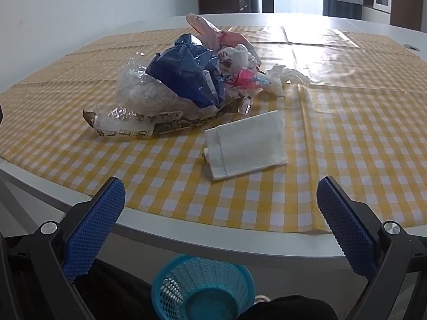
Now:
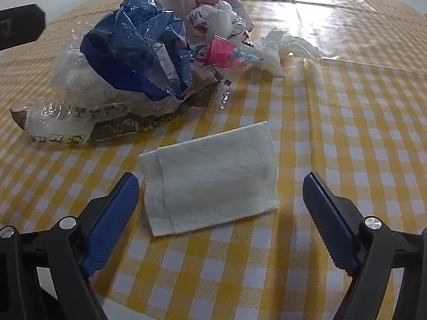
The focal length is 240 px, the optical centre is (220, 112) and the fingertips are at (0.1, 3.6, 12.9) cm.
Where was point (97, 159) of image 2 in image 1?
[162, 144]
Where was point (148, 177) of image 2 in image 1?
[210, 144]
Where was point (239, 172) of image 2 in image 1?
[264, 137]
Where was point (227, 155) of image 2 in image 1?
[258, 128]
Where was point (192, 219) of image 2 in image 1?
[237, 167]
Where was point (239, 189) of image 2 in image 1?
[265, 148]
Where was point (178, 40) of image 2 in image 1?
[216, 70]
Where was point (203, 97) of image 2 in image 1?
[234, 106]
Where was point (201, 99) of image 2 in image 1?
[232, 107]
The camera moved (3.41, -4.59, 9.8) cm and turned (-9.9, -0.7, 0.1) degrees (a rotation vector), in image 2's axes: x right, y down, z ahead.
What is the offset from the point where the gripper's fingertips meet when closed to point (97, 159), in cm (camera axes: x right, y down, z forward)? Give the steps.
In image 1: (162, 144)
Lens distortion: too large to triangulate
Estimated depth ≈ 16.8 cm
Right of the camera ≈ -9.6 cm
Down from the camera ≈ 3.6 cm
Offset = (right, down, depth) − fingertips = (-9.6, 3.6, 16.8) − (0.1, 3.6, 12.9) = (-9.7, 0.0, 3.9) cm
If I closed now, would that point be between the fingertips? no
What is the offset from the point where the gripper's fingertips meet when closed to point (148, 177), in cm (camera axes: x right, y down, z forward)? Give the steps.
In image 1: (210, 144)
Lens distortion: small
Corrected for the turn = (210, 144) rotated by (9.9, 0.7, -0.1) degrees = (213, 102)
Disparity in y = 102 − 177 = -75 px
Pixels from centre = 102 − 112 = -10 px
Depth = (focal length × move down − pixels from centre × move ahead) ÷ disparity = (240 × (-4.59) − (-10) × 9.8) ÷ (-75) = (-1101.6 − (-98)) ÷ (-75) = -1003.6 ÷ (-75) = 13.4 cm
Right of the camera ≈ -4.2 cm
Down from the camera ≈ 3.8 cm
Offset = (right, down, depth) − fingertips = (-4.2, 3.8, 13.4) − (0.1, 3.6, 12.9) = (-4.3, 0.2, 0.5) cm
If I closed now, would that point be between the fingertips? maybe
